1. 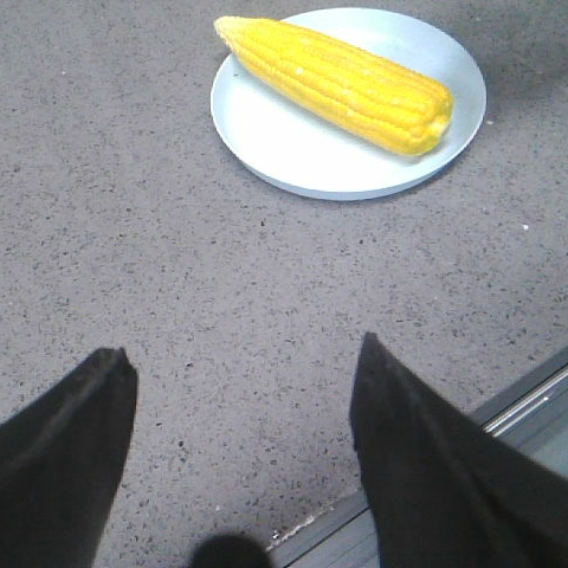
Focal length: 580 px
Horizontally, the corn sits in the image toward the right.
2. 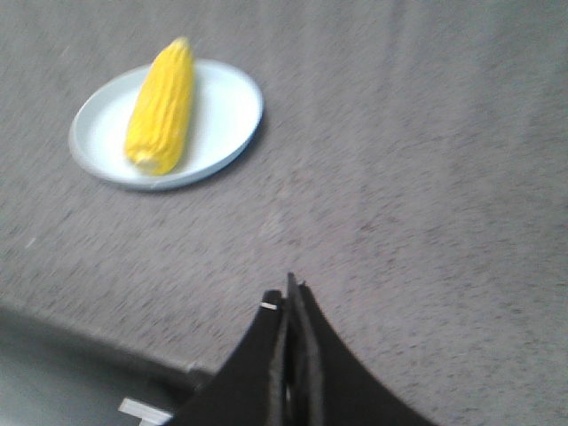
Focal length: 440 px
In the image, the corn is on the left.
